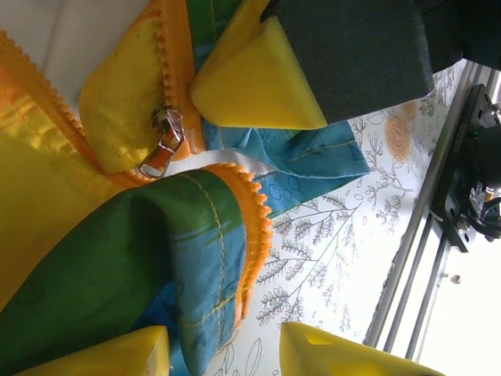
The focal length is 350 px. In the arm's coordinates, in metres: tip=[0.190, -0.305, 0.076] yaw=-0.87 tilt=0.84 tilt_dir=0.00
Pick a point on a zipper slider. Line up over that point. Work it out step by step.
Zipper slider: at (165, 143)
Spot straight below the gripper: (219, 339)
Gap right in the image ≈ -0.008 m
Gap up in the image ≈ 0.062 m
Image right, in the arm's axes = (cos(yaw), sin(yaw)) = (cos(-0.87), sin(-0.87)) = (0.645, -0.764)
Image up, in the arm's axes = (-sin(yaw), cos(yaw)) = (0.764, 0.645)
Move = gap right × image right + gap up × image up = -0.008 × (0.645, -0.764) + 0.062 × (0.764, 0.645) = (0.042, 0.046) m
Target = tip + move = (0.190, -0.305) + (0.042, 0.046) = (0.232, -0.259) m
Length of the move = √(0.042² + 0.046²) = 0.062 m
Already lined up (within 0.02 m)? 0.062 ≥ 0.02, so no
